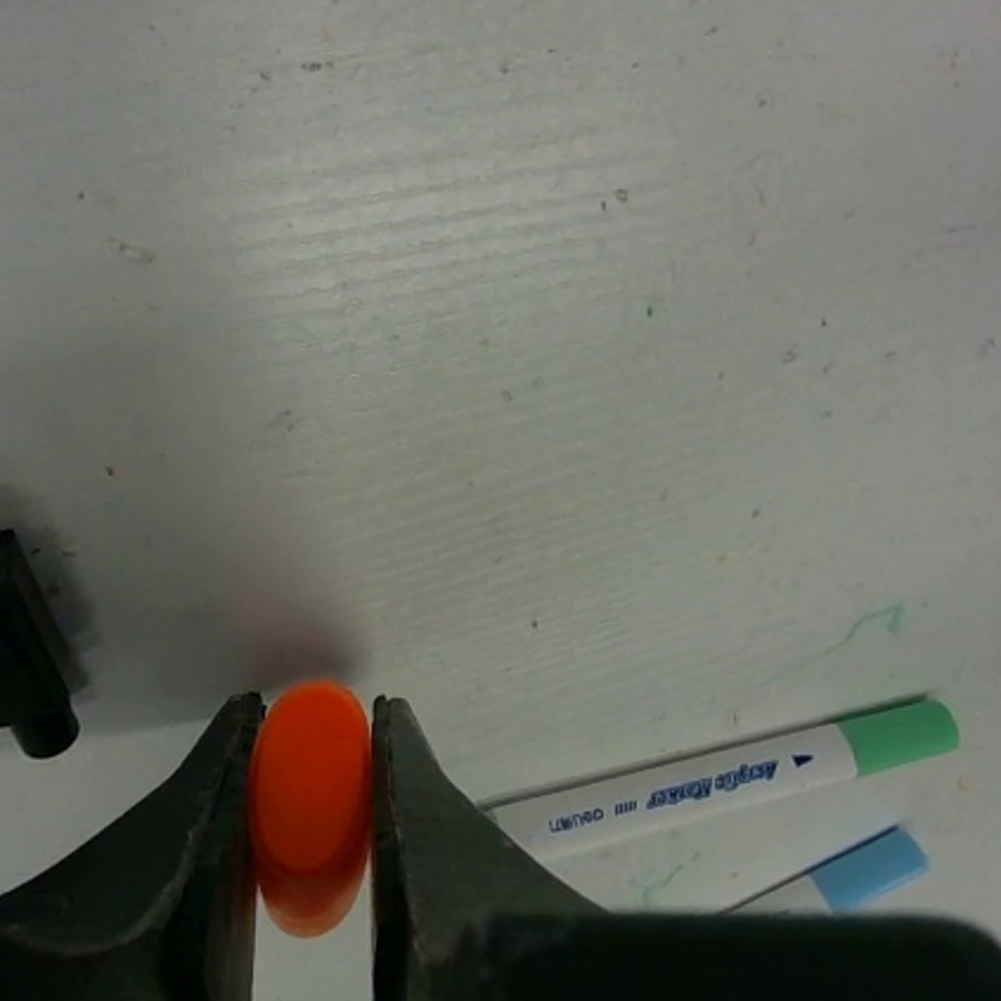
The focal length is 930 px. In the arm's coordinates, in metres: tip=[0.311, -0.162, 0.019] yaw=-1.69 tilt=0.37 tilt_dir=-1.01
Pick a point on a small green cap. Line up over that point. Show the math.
Small green cap: pixel (888, 739)
Where the gripper would land: (321, 674)
Gap right in the image ≈ 0.131 m
Gap up in the image ≈ -0.049 m
Image right, in the arm's axes = (cos(yaw), sin(yaw)) = (cos(-1.69), sin(-1.69)) = (-0.119, -0.993)
Image up, in the arm's axes = (-sin(yaw), cos(yaw)) = (0.993, -0.119)
Move = gap right · image right + gap up · image up = 0.131 · (-0.119, -0.993) + (-0.049) · (0.993, -0.119) = (-0.064, -0.124) m
New position = tip + move = (0.311, -0.162) + (-0.064, -0.124) = (0.247, -0.286) m
Length of the move = √((-0.064)² + (-0.124)²) = 0.140 m
Lined up already (within 0.02 m)? 0.140 ≥ 0.02, so no
